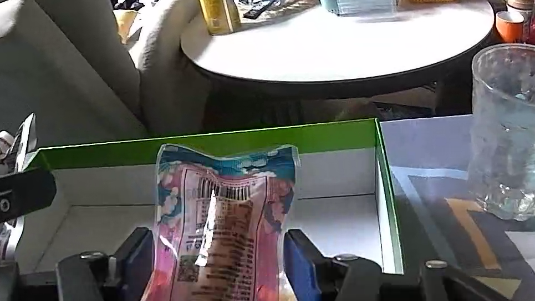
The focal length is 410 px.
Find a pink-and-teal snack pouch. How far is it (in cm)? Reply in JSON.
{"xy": [221, 211], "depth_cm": 13.5}
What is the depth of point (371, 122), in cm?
25.8
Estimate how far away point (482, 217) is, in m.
0.245
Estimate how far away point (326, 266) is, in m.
0.098
